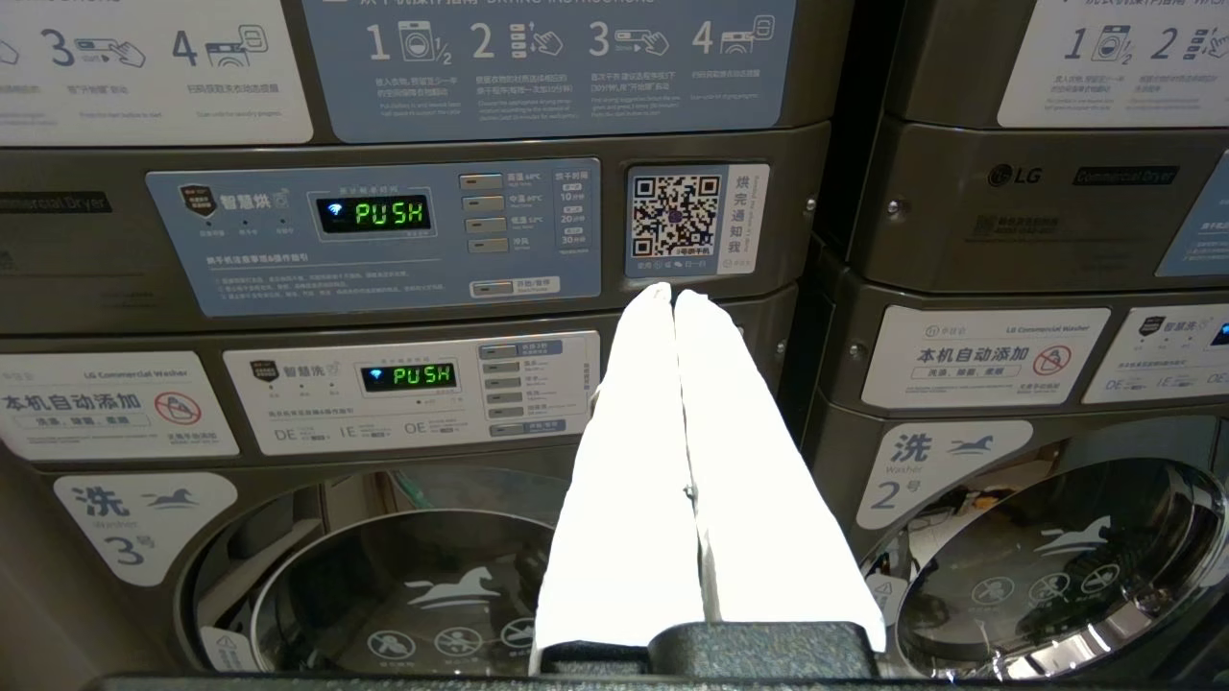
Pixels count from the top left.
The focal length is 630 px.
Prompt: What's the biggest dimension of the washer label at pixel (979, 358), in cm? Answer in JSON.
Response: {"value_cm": 19.3}

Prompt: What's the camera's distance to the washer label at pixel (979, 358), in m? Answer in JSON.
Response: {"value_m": 0.548}

